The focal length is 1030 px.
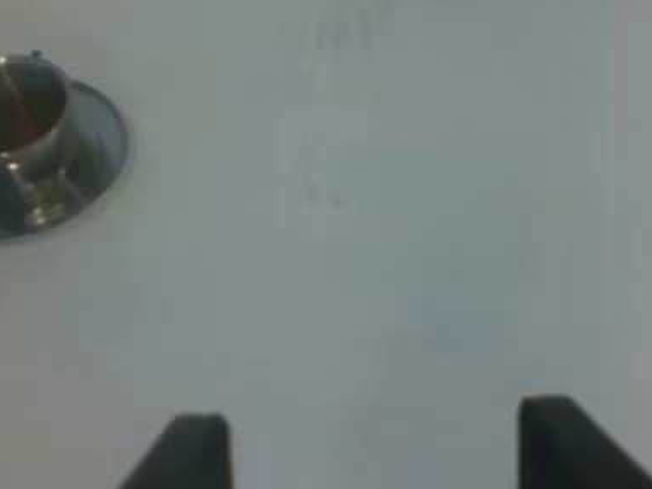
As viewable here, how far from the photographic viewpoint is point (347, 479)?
15.04 inches

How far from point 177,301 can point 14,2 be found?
0.225m

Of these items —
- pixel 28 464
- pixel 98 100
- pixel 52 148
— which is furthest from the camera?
pixel 98 100

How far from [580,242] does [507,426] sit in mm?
88

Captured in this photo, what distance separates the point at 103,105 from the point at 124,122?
14mm

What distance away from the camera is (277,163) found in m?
0.476

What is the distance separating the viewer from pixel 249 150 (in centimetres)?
48.1

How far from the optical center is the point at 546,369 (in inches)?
15.94

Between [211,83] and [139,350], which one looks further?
[211,83]

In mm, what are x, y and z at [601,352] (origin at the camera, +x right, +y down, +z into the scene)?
(107, 42, 407)

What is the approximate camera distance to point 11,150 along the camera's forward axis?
17.89 inches

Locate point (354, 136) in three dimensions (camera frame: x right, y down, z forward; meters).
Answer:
(0.013, -0.051, 0.483)

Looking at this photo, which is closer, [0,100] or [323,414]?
[323,414]

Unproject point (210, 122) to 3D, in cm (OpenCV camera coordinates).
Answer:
(-5.6, -5.8, 49.3)

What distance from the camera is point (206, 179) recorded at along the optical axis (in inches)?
18.56

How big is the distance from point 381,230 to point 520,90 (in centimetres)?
10.7

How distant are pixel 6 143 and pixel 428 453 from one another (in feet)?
0.788

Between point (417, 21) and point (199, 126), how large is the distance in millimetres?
126

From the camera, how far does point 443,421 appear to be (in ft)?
1.290

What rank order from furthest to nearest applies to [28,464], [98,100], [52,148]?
[98,100] → [52,148] → [28,464]

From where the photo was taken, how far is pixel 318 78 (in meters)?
0.507

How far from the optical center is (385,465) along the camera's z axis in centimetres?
38.4

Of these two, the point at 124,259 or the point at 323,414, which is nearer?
the point at 323,414
